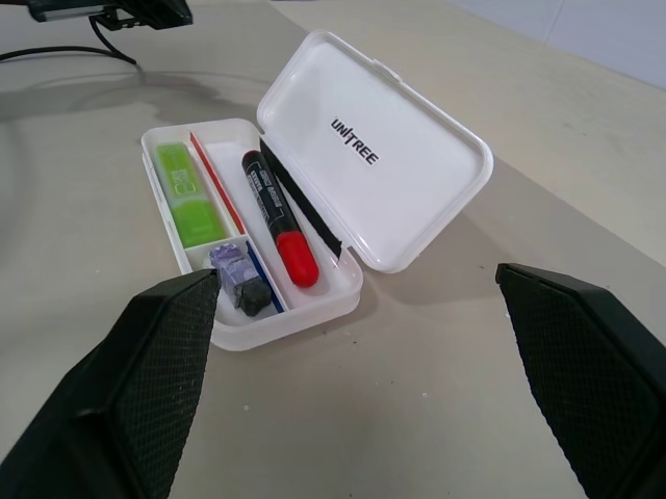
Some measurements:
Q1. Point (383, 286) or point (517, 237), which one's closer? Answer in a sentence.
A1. I'd say point (383, 286).

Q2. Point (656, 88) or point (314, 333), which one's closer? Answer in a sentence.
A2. I'd say point (314, 333).

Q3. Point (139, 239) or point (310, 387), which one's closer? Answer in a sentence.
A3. I'd say point (310, 387).

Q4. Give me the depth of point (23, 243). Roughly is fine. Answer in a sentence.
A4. I'd say 25 cm.

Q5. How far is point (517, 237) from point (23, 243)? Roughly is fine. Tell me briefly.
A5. Roughly 33 cm in a straight line.

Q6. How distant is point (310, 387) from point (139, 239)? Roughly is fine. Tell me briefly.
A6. Approximately 15 cm.

